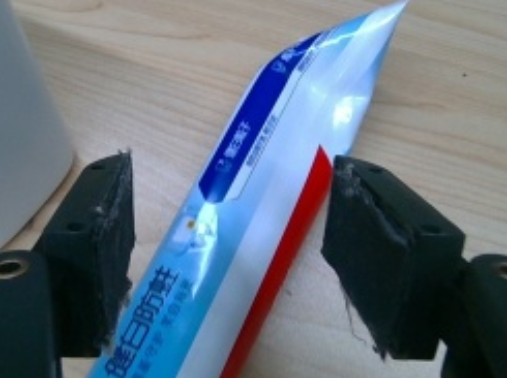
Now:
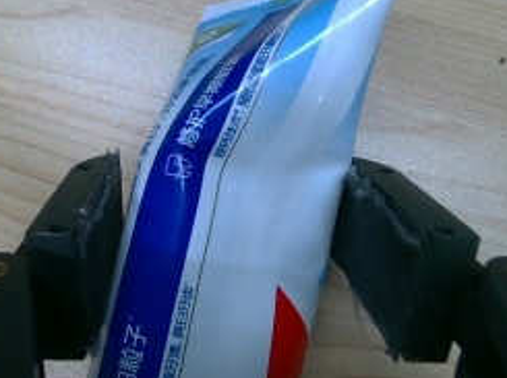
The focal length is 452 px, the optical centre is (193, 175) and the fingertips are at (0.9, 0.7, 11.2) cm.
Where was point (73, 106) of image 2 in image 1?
[204, 80]
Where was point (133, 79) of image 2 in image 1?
[240, 70]
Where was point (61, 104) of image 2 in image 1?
[197, 79]
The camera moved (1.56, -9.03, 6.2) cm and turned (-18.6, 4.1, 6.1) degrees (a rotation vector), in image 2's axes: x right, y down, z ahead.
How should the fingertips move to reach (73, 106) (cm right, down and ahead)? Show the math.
Same point in image 1: (204, 80)
Lens distortion: small
Without the rotation = (204, 80) rotated by (18.6, -4.1, -6.1) degrees = (151, -90)
Disparity in y = -90 - 106 = -196 px
Pixels from centre = -90 - 175 = -265 px
Depth = (focal length * move down - pixels from centre * move ahead) / disparity = (452 * (-9.03) - (-265) * 6.2) / (-196) = (-4081.56 - (-1643)) / (-196) = -2438.56 / (-196) = 12.4 cm
Right of the camera = (x - centre x) * depth / focal length = (73 - 193) * 12.4 / 452 = -3.3 cm
Down from the camera = (y - centre y) * depth / focal length = (106 - 175) * 12.4 / 452 = -1.9 cm
From the fingertips = (right, down, depth) - fingertips = (-3.3, -1.9, 12.4) - (0.9, 0.7, 11.2) = (-4.2, -2.6, 1.2) cm
Between the fingers? no
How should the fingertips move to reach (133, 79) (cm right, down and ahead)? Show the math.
Same point in image 1: (240, 70)
Lens distortion: small
Without the rotation = (240, 70) rotated by (18.6, -4.1, -6.1) degrees = (190, -106)
Disparity in y = -106 - 79 = -185 px
Pixels from centre = -106 - 175 = -281 px
Depth = (focal length * move down - pixels from centre * move ahead) / disparity = (452 * (-9.03) - (-281) * 6.2) / (-185) = (-4081.56 - (-1742.2)) / (-185) = -2339.36 / (-185) = 12.6 cm
Right of the camera = (x - centre x) * depth / focal length = (133 - 193) * 12.6 / 452 = -1.7 cm
Down from the camera = (y - centre y) * depth / focal length = (79 - 175) * 12.6 / 452 = -2.7 cm
From the fingertips = (right, down, depth) - fingertips = (-1.7, -2.7, 12.6) - (0.9, 0.7, 11.2) = (-2.6, -3.4, 1.4) cm
Between the fingers? no
